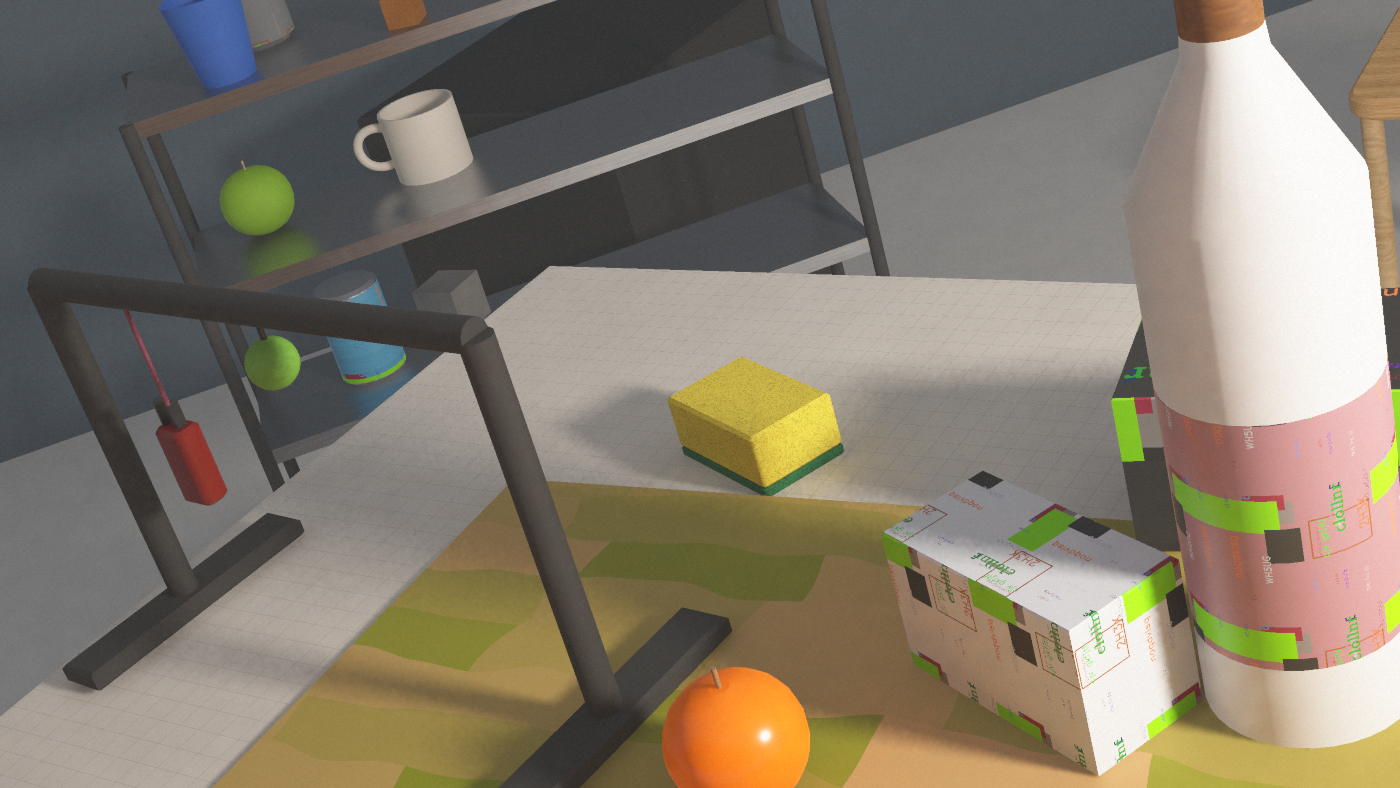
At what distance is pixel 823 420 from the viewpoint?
1.06 m

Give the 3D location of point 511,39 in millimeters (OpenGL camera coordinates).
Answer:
(-284, 534, -2867)

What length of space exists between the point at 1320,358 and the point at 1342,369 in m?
0.01

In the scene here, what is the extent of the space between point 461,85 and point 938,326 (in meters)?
1.66

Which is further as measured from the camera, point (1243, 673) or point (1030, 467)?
point (1030, 467)

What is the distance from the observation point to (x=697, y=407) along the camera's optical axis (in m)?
1.09

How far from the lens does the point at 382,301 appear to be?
208.6 cm

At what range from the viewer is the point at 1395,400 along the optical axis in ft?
2.72

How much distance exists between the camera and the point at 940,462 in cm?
104.5

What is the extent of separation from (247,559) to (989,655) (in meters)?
0.50

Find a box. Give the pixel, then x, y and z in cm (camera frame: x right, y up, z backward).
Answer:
[1045, 618], at (14.0, -9.1, -76.8)

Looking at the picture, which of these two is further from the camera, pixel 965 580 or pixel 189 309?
pixel 189 309

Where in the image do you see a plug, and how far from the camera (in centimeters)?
[188, 455], 101.4 centimeters

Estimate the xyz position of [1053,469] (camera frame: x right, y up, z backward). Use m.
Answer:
(0.188, -0.040, -1.010)

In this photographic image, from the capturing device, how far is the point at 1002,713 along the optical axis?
2.745 feet

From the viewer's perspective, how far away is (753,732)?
2.613 feet

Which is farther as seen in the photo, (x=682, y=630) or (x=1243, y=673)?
(x=682, y=630)

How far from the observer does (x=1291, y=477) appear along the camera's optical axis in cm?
71.3

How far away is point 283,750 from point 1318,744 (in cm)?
50.1
